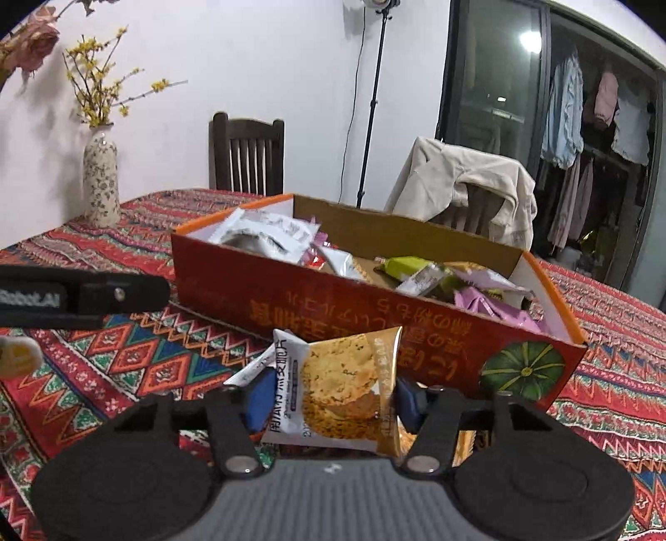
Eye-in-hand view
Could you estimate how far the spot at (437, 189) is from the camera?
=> 105 cm
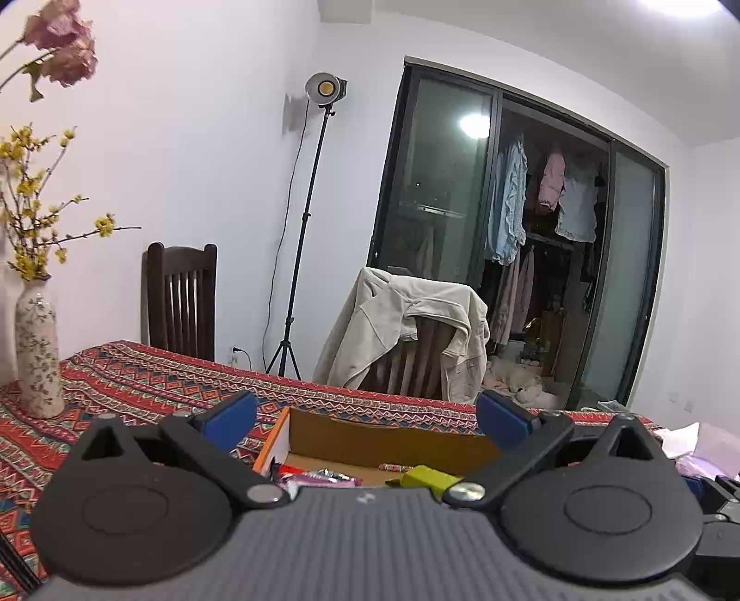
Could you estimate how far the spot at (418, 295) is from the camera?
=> 124 cm
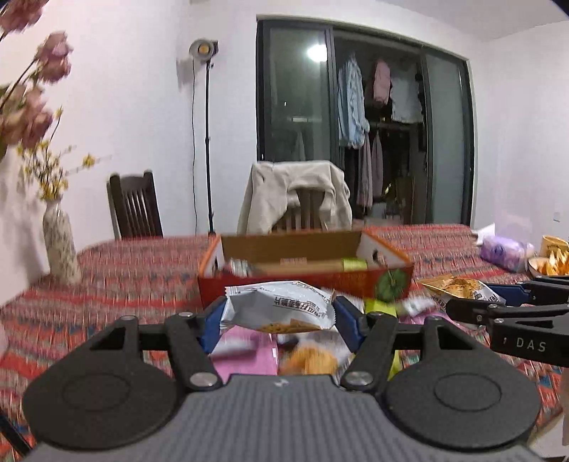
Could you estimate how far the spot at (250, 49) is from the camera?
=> 178 cm
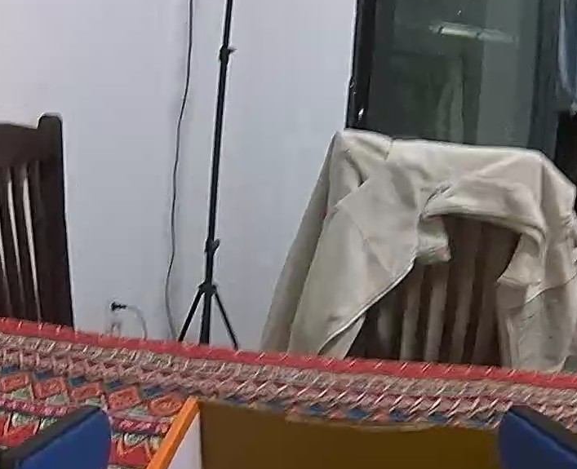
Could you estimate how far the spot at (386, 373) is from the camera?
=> 59 cm
